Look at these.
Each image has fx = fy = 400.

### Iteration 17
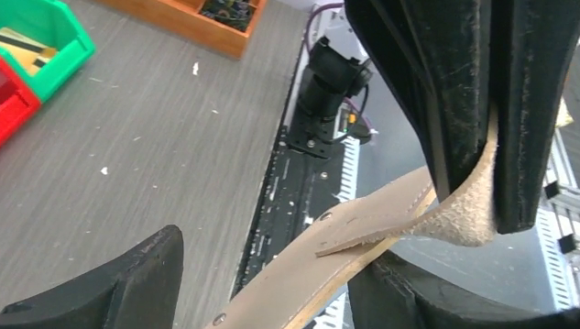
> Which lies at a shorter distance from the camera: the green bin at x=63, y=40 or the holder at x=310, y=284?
holder
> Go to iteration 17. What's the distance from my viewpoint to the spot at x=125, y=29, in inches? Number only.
24.4

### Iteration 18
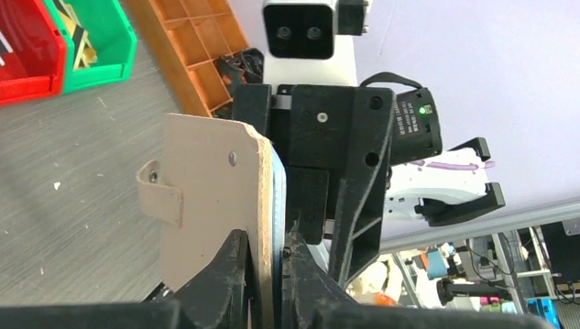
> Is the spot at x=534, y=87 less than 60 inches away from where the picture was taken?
Yes
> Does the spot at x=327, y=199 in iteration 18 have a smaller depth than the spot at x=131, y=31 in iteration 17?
Yes
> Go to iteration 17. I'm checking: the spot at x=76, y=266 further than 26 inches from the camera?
No
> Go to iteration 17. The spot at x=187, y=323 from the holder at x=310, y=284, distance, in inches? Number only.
13.6
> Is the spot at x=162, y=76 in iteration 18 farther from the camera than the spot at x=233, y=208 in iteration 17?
Yes
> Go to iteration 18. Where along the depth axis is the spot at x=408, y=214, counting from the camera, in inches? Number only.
23.0
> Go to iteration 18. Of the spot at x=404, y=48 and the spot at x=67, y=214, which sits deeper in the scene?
spot at x=404, y=48
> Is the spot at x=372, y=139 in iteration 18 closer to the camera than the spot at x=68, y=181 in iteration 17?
Yes
